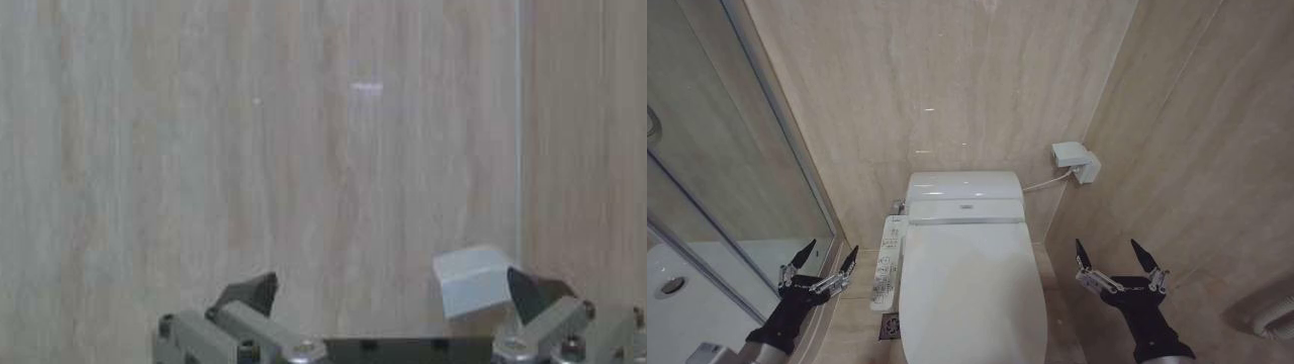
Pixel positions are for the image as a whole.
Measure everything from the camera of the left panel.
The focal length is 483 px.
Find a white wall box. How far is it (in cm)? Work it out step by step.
Pixel: (473, 277)
Edge pixels: (469, 248), (483, 309)
Size in the image = sqrt((483 - 469)^2 + (309 - 248)^2) = 63 px
Actual size ≈ 8.3 cm
Depth = focal length * actual size / size in the image = 483 * 8.3 / 63 = 63.6 cm
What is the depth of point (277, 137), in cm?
74.9
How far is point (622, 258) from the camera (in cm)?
48.9
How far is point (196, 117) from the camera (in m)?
0.741
